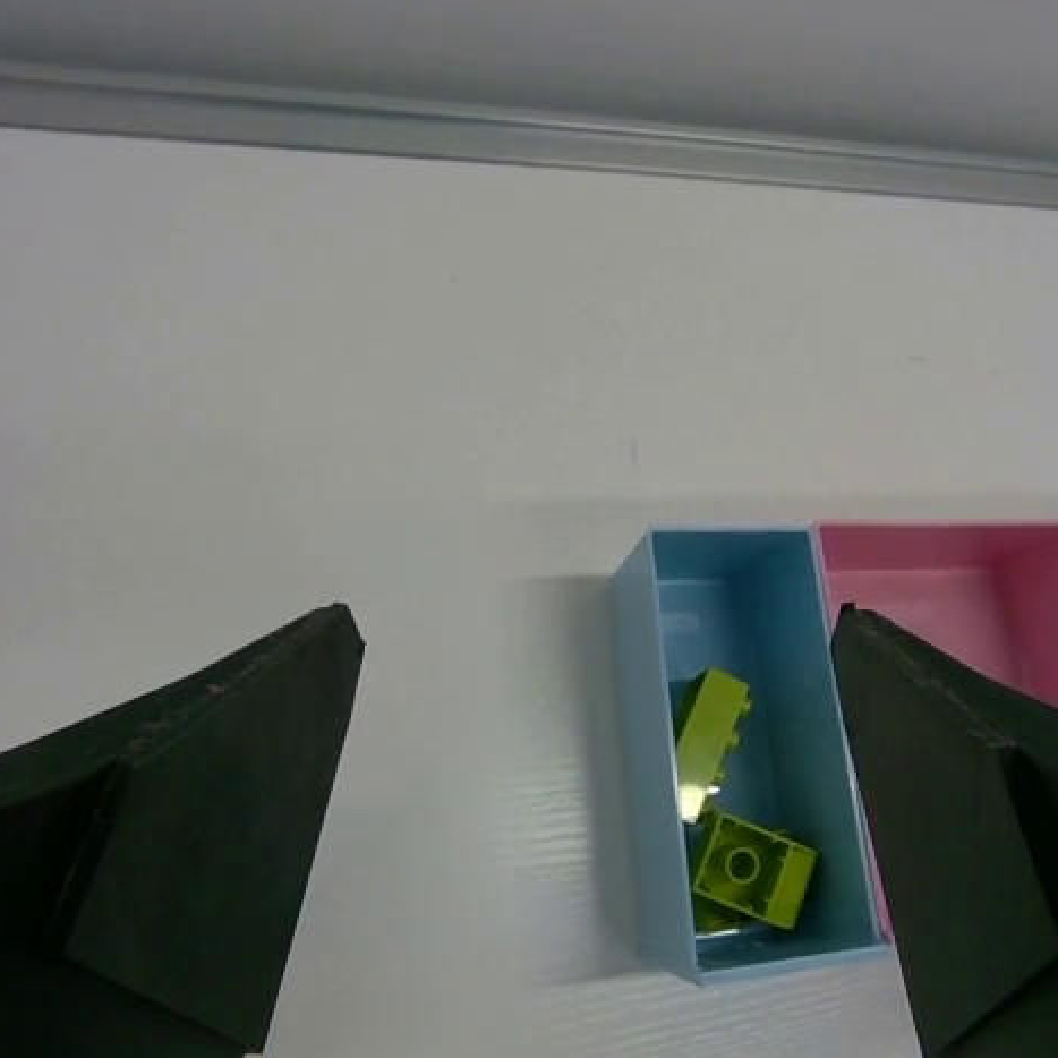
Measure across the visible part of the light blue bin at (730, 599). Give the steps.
Actual span ≈ 16.8 cm
Opposite edges: (692, 531), (768, 975)
Span in pixels = sqrt((768 - 692)^2 + (975 - 531)^2) = 450 px
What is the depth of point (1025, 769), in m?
0.081
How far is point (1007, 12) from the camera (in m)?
0.531
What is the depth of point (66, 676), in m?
0.346
